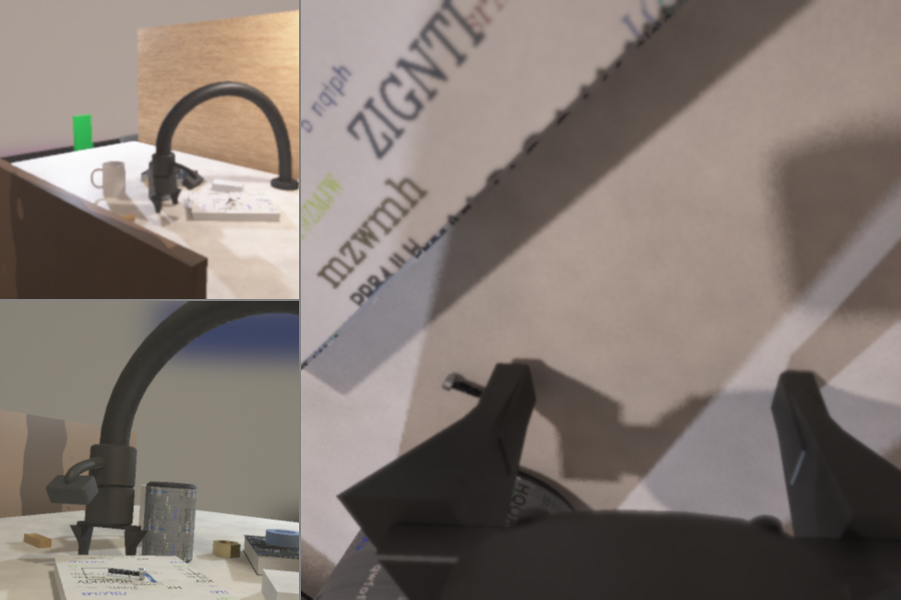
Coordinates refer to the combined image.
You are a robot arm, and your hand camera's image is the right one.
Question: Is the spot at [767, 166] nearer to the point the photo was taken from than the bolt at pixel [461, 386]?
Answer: yes

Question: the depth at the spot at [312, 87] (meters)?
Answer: around 0.068 m

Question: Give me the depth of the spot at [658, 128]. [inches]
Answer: around 3.2 in

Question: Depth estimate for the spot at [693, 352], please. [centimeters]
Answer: around 10.9 cm

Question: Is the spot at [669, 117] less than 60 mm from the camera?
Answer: no

